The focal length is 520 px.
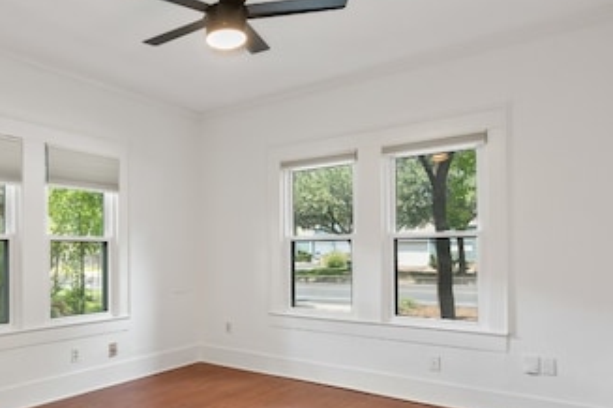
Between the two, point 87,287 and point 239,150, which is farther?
point 239,150

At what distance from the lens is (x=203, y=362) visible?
17.3 feet

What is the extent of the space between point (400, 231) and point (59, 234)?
2.84m

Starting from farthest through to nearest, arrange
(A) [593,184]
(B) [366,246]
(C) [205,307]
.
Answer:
(C) [205,307]
(B) [366,246]
(A) [593,184]

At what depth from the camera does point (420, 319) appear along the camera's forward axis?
4.44 m

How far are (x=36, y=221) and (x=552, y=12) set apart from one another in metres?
3.83

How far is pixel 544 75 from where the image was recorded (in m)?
4.09

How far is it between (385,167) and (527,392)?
1.97 meters

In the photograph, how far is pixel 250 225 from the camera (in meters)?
5.23

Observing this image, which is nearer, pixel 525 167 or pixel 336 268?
pixel 525 167

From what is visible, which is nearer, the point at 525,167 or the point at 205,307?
the point at 525,167

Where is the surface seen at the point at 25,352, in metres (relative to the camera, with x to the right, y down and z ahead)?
(-2.14, 1.14, 3.51)

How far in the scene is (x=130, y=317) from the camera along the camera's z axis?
177 inches

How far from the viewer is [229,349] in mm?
5207

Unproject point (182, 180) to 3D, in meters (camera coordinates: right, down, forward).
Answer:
(-1.31, -0.24, 5.30)

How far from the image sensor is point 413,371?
14.1 ft

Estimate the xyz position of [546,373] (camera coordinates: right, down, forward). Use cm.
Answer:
(158, 118, 389)

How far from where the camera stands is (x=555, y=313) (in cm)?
391

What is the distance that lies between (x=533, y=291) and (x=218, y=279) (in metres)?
2.83

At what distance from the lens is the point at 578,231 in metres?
3.90

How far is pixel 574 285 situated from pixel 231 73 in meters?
2.96

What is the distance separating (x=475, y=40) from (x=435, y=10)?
0.66 meters

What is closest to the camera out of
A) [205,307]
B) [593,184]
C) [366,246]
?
[593,184]
